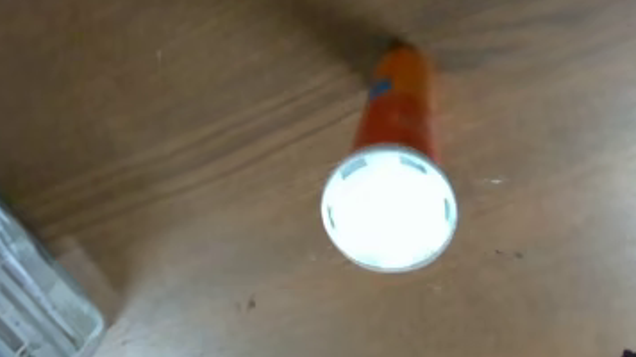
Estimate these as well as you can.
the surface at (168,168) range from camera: 31.0 cm
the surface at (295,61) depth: 27.4 cm
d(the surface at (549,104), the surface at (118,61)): 20.5 cm
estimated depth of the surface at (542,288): 30.4 cm
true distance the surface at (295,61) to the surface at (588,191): 15.8 cm
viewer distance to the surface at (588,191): 27.6 cm
